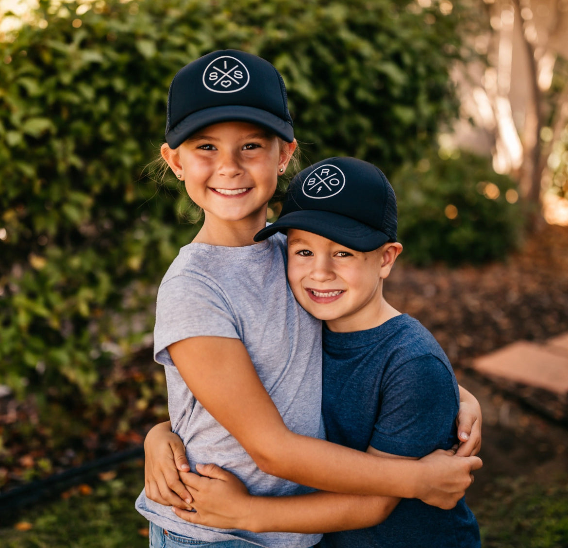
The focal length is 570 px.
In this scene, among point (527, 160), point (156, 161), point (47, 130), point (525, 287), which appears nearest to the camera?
point (156, 161)

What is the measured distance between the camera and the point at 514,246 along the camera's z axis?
7215 millimetres

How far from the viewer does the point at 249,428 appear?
131cm

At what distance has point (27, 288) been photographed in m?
3.03

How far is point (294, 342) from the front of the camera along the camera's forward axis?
4.96 ft

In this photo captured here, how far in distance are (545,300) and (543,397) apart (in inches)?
87.9

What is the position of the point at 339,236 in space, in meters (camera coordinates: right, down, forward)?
(0.14, -0.10, 1.44)

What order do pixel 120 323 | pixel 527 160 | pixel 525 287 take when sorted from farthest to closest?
pixel 527 160, pixel 525 287, pixel 120 323

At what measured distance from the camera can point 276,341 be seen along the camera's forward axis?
1.45m

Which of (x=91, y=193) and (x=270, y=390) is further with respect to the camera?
(x=91, y=193)

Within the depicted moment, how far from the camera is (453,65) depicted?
13.5 feet

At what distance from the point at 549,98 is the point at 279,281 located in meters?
8.35

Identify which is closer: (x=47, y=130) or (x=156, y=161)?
(x=156, y=161)

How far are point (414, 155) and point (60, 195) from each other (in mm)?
2437

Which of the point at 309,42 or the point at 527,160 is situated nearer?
the point at 309,42

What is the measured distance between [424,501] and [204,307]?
73 centimetres

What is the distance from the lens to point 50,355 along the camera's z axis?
10.2 feet

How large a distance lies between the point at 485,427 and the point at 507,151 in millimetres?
5887

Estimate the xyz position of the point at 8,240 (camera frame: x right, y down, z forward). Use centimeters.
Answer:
(-147, -18, 305)

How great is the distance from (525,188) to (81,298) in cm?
714

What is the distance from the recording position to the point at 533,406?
3885 millimetres

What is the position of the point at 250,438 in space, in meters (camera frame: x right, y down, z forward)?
(-0.08, 0.38, 1.32)

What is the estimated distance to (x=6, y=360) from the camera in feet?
10.0
